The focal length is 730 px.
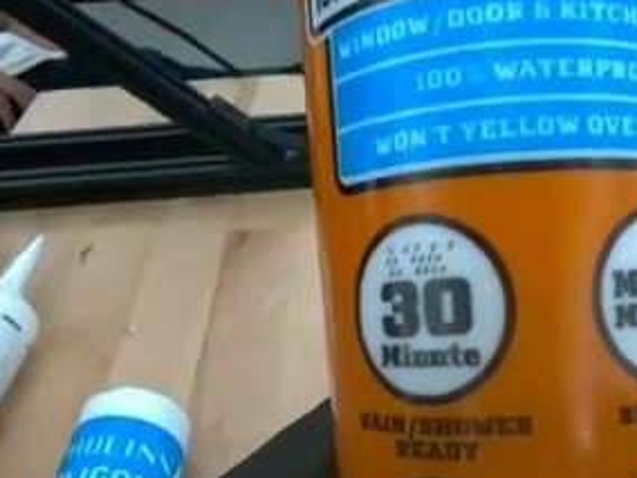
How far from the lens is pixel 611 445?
65 mm

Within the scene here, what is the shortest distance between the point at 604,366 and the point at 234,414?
0.320 m

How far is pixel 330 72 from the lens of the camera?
0.080 meters

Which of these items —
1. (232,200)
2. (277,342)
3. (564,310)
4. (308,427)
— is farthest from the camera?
(232,200)

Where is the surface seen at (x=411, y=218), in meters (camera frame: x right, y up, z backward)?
(0.009, 0.002, -0.072)

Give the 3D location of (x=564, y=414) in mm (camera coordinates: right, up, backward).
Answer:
(23, -17, -65)

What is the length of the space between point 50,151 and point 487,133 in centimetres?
55.2

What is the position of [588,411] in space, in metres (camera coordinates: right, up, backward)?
(0.026, -0.016, -0.065)

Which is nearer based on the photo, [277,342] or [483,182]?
[483,182]

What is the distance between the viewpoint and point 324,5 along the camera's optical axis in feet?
0.267

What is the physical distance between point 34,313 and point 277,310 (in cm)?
14.3

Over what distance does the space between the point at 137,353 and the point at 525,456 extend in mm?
369

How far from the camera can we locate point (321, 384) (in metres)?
0.375

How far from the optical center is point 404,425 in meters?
0.072

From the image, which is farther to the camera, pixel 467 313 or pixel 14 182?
pixel 14 182

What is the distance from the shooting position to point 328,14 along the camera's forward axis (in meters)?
0.081

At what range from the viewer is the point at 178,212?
521 mm

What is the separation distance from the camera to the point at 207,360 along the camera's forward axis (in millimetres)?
401

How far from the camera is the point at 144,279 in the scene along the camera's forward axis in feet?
1.530

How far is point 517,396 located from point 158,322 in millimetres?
383

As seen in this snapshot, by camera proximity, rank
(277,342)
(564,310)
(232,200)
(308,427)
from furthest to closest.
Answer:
(232,200), (277,342), (308,427), (564,310)
